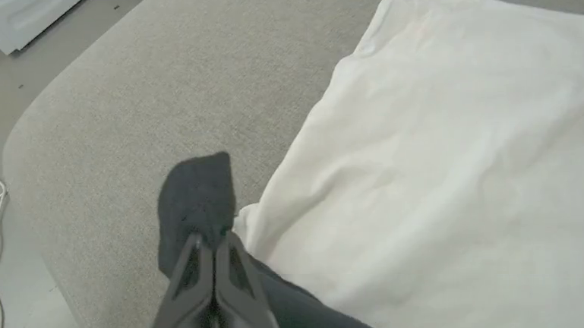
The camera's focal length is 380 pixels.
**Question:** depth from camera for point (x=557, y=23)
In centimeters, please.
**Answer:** 29.8 centimeters

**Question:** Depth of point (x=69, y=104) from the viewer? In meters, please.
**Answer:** 0.383 meters

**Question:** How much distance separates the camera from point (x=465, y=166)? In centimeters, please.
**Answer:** 23.3 centimeters

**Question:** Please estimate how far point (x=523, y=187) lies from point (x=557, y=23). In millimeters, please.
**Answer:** 146 millimeters

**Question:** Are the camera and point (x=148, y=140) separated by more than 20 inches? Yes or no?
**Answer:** No

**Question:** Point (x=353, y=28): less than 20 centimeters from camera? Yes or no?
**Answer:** No

